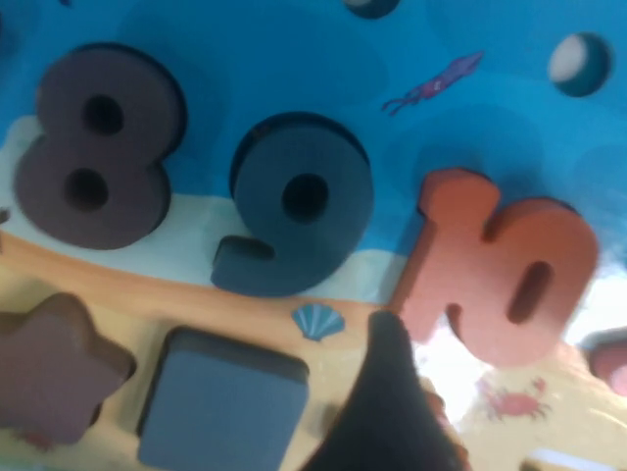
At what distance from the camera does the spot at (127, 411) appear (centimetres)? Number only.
14.5

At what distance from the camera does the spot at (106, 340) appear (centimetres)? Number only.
13.7

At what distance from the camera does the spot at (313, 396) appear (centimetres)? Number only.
14.6

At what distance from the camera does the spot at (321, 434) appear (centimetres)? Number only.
15.0

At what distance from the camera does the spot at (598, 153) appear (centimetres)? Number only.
12.9

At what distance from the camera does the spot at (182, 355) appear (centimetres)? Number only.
13.3

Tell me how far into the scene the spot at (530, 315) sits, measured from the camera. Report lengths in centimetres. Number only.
13.5

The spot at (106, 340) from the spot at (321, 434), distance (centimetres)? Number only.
5.8

